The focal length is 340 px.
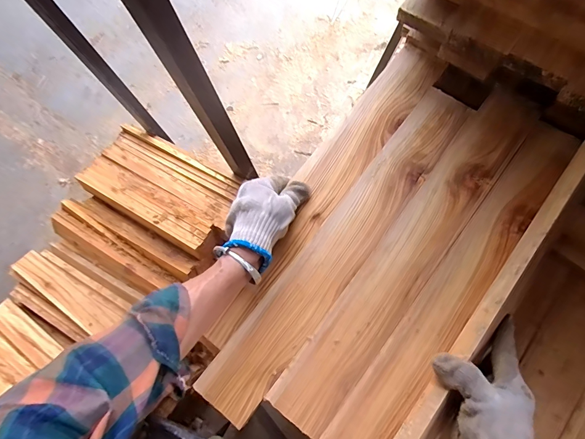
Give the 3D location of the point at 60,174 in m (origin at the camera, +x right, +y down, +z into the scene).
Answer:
(-1.477, -0.281, 2.318)

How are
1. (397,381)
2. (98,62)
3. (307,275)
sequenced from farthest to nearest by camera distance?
1. (98,62)
2. (307,275)
3. (397,381)

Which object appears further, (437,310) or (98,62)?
(98,62)

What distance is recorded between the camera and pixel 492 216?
16.65 inches

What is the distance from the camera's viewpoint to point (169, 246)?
41.12 inches

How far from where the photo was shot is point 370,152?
474mm

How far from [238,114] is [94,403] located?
2128 millimetres

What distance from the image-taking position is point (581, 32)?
377 mm

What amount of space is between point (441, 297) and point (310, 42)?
7.558ft

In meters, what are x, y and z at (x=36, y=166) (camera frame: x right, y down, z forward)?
(-1.583, -0.326, 2.261)

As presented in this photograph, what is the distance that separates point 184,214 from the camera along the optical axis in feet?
3.427

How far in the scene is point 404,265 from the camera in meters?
0.418

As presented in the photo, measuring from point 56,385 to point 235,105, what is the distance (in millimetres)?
2172

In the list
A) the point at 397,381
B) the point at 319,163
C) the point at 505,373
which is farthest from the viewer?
the point at 319,163

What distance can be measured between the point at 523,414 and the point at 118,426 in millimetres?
338

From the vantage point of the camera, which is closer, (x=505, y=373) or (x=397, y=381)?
(x=505, y=373)

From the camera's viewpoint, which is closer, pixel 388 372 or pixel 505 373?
pixel 505 373

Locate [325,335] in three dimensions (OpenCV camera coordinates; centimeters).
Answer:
(4.0, 13.8, 40.3)

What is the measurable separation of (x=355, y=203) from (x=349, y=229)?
1.48 inches

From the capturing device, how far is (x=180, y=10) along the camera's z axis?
251.0cm

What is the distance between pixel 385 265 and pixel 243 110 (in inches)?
79.34

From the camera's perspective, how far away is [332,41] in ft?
7.600

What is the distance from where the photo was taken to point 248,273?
38.3 centimetres
